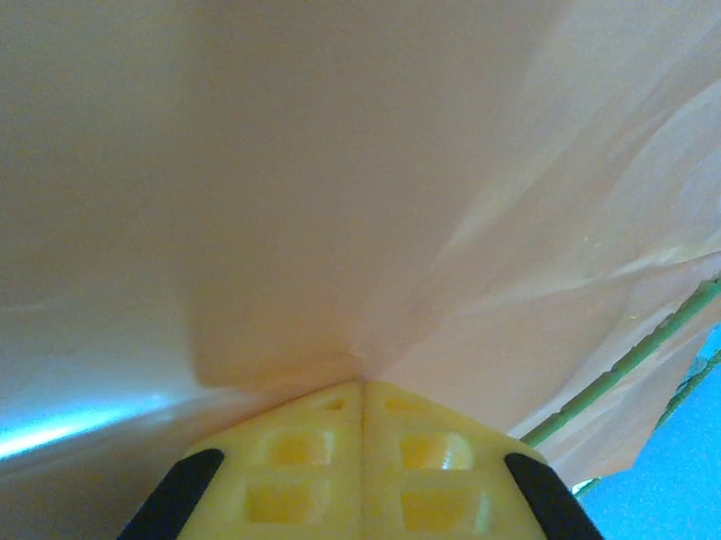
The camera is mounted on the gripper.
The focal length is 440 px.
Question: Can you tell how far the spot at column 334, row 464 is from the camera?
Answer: around 6.3 cm

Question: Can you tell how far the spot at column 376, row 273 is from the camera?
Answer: around 7.9 cm

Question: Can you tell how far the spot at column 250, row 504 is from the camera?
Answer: around 6.1 cm

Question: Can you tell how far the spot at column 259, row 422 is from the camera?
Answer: around 7.3 cm

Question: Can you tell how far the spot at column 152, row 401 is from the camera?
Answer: around 6.5 cm

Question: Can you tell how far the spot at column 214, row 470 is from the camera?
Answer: around 6.1 cm

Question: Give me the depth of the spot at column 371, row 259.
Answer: around 7.6 cm

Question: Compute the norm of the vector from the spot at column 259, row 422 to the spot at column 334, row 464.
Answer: around 1.7 cm

